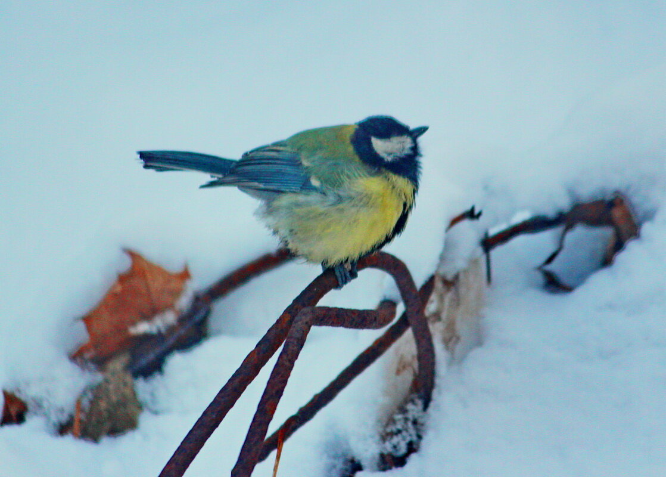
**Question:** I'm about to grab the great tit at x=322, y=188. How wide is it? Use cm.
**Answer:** 7.1 cm

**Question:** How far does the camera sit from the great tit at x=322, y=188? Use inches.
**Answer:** 16.3 in

